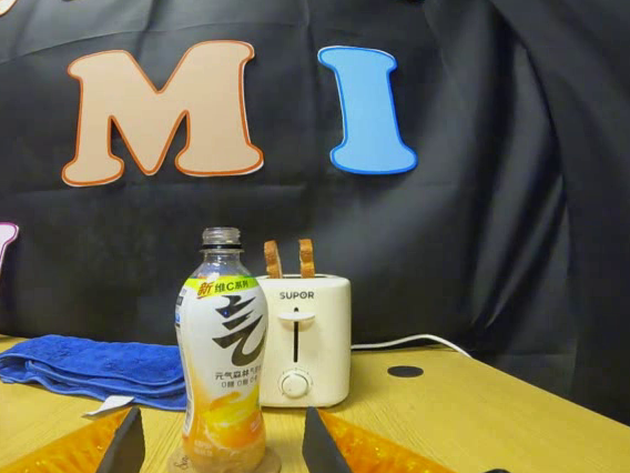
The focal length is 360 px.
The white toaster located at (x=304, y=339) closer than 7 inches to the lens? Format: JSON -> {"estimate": false}
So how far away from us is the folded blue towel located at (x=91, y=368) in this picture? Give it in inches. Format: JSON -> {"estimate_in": 14.2}
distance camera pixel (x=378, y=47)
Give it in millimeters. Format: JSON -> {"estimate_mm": 792}
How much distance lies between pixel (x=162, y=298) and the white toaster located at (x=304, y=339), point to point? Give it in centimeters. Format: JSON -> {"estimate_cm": 39.5}
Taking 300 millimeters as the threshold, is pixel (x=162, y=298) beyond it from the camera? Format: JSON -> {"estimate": true}
